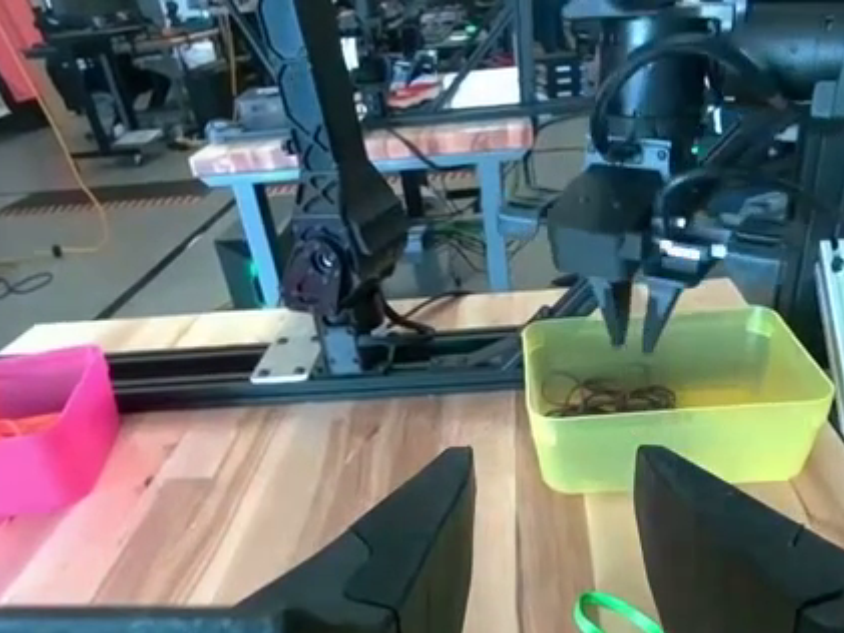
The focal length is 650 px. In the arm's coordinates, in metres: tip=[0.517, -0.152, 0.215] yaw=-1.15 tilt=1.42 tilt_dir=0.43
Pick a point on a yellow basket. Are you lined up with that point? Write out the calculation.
Yellow basket: at (742, 373)
Spot straight below the gripper: below the picture
Offset right in the picture ≈ 0.158 m
Offset up in the picture ≈ 0.351 m
Picture right, in the arm's axes = (cos(yaw), sin(yaw)) = (cos(-1.15), sin(-1.15)) = (0.408, -0.913)
Picture up, in the arm's axes = (-sin(yaw), cos(yaw)) = (0.913, 0.408)
Move = offset right × picture right + offset up × picture up = 0.158 × (0.408, -0.913) + 0.351 × (0.913, 0.408) = (0.385, -0.001) m
Goal = tip + move = (0.517, -0.152) + (0.385, -0.001) = (0.902, -0.153) m
Length of the move = √(0.385² + (-0.001)²) = 0.385 m
Lined up (within 0.02 m)? 0.385 ≥ 0.02, so no
